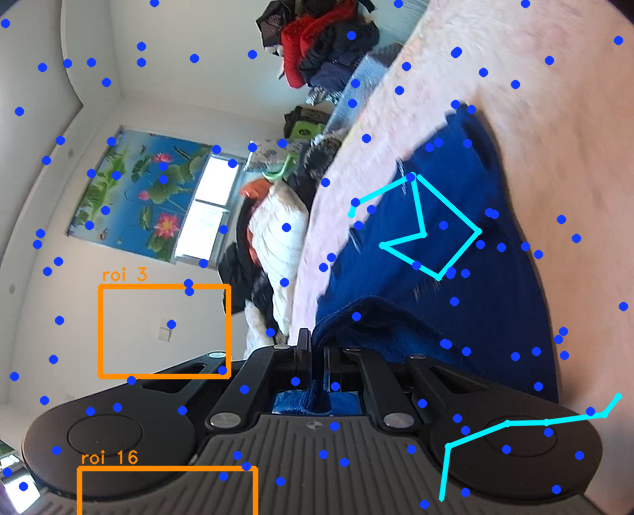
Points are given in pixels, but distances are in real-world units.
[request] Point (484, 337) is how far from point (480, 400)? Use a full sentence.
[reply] The vector from point (480, 400) to point (484, 337) has a length of 17.1 centimetres.
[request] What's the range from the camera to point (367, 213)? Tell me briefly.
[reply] The z-distance from the camera to point (367, 213) is 48.7 centimetres.
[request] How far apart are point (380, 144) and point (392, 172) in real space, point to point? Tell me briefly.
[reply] The distance separating point (380, 144) and point (392, 172) is roughly 10.4 centimetres.
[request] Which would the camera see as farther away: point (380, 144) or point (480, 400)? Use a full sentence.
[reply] When point (380, 144) and point (480, 400) are compared by camera distance, the farther is point (380, 144).
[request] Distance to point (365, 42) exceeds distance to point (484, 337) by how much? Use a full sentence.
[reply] The depth offset of point (365, 42) relative to point (484, 337) is 104.7 centimetres.
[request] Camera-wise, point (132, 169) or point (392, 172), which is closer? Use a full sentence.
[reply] Of point (132, 169) and point (392, 172), the lower depth value goes to point (392, 172).
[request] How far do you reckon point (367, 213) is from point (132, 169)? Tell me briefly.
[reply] Going straight from point (367, 213) to point (132, 169) covers 259.0 centimetres.
